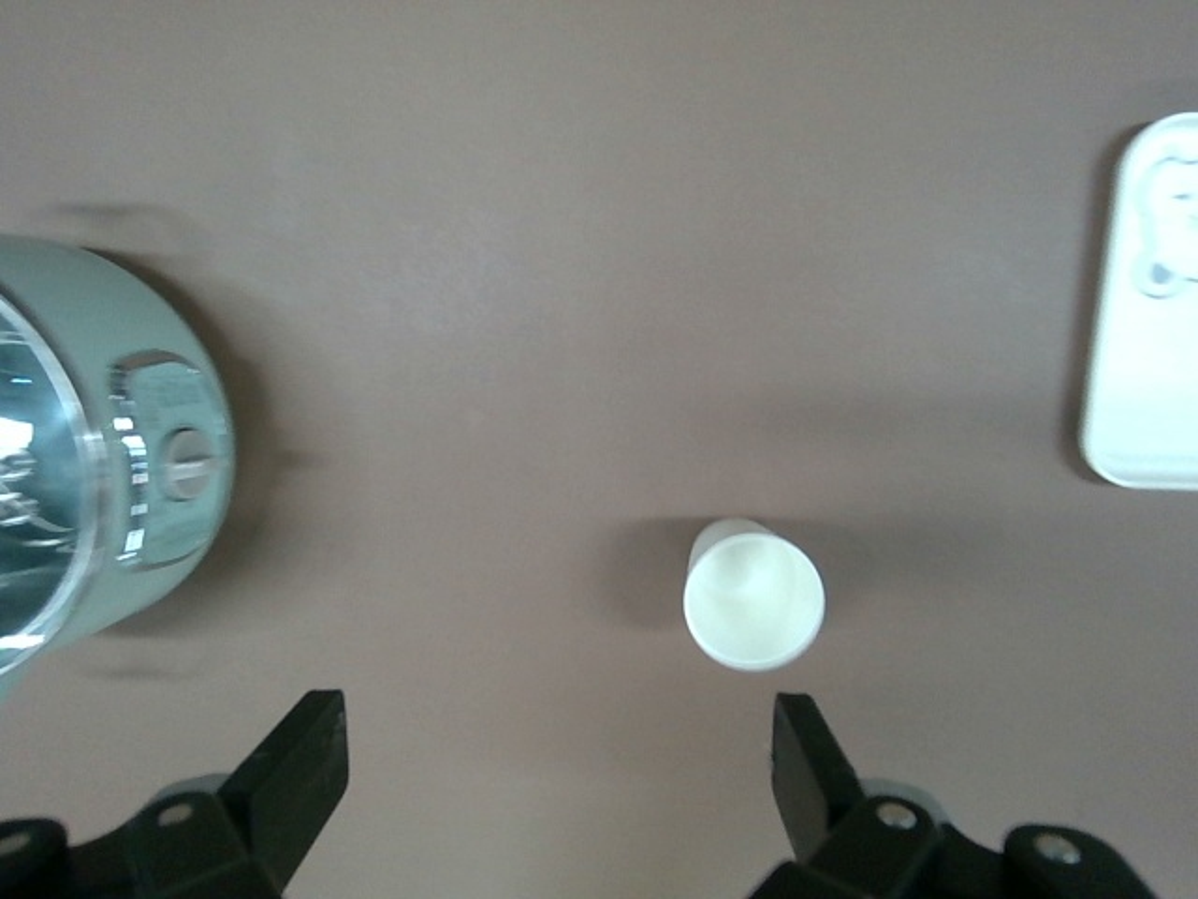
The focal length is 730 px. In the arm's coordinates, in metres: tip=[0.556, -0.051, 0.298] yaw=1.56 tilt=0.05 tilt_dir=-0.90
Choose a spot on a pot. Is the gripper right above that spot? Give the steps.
Pot: at (116, 450)
Spot straight below the gripper: (610, 493)
Error right in the image ≈ -0.241 m
Error up in the image ≈ 0.045 m
Image right, in the arm's axes = (cos(yaw), sin(yaw)) = (cos(1.56), sin(1.56)) = (0.011, 1.000)
Image up, in the arm's axes = (-sin(yaw), cos(yaw)) = (-1.000, 0.011)
Move = error right × image right + error up × image up = -0.241 × (0.011, 1.000) + 0.045 × (-1.000, 0.011) = (-0.048, -0.241) m
Goal = tip + move = (0.556, -0.051) + (-0.048, -0.241) = (0.508, -0.292) m
Distance to move = √((-0.048)² + (-0.241)²) = 0.246 m
Lined up (within 0.02 m)? 0.246 ≥ 0.02, so no
